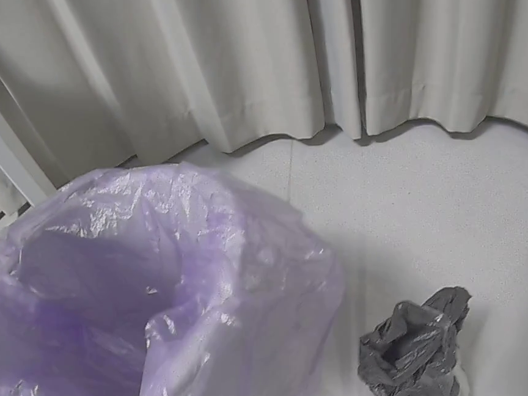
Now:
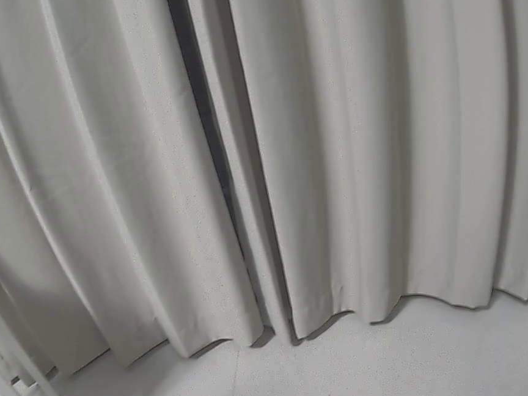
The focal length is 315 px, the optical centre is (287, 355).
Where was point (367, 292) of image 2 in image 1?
[456, 94]
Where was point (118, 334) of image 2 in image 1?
[145, 129]
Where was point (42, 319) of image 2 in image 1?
[52, 121]
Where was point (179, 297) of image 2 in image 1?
[226, 75]
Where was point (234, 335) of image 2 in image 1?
[289, 127]
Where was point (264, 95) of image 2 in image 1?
out of view
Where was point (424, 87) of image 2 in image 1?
out of view
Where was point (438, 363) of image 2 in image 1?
out of view
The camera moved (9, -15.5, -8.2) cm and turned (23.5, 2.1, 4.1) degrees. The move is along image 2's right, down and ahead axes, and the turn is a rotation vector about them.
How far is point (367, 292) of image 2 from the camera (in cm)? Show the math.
Match in image 1: (456, 94)
Lens distortion: too large to triangulate
Depth ~ 72.6 cm
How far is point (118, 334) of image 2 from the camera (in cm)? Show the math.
Match in image 1: (145, 129)
Lens distortion: too large to triangulate
Depth ~ 79.0 cm
